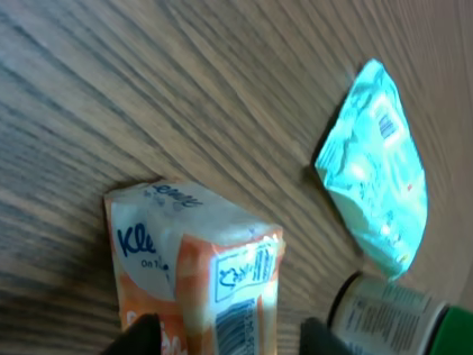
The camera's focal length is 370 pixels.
If the small orange-and-white packet seen at (x=198, y=252) is to end up where the teal packet seen at (x=367, y=164) is now, must it go right or left in the camera view? right
If a loop walks image rows from top to bottom, which of the teal packet seen at (x=367, y=164) or the small orange-and-white packet seen at (x=198, y=252) does it hit first? the teal packet
If the gripper traveled in a straight line from the camera to each object, which trip would be shorter, the teal packet seen at (x=367, y=164) or the barcode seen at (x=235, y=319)? the barcode
If horizontal pixel positions are counted from the image's right edge, is the teal packet seen at (x=367, y=164)'s value larger or smaller than the gripper's? smaller
